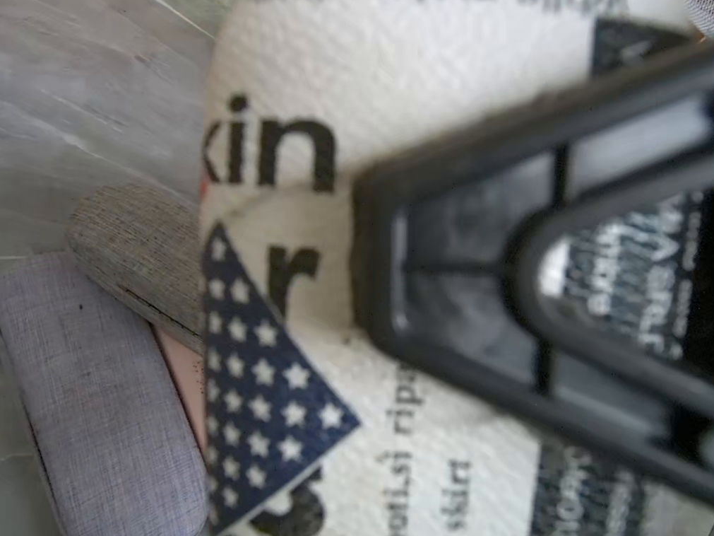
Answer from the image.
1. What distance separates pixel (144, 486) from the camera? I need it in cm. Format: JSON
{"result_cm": 23}
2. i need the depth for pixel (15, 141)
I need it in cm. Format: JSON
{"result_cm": 34}
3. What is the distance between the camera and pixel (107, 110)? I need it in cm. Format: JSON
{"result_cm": 39}
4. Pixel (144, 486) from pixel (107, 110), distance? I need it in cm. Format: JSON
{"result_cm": 27}
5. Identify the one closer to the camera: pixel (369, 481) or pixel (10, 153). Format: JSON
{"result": "pixel (369, 481)"}
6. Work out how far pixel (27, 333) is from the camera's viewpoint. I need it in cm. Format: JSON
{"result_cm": 24}
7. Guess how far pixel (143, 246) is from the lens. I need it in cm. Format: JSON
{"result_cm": 26}
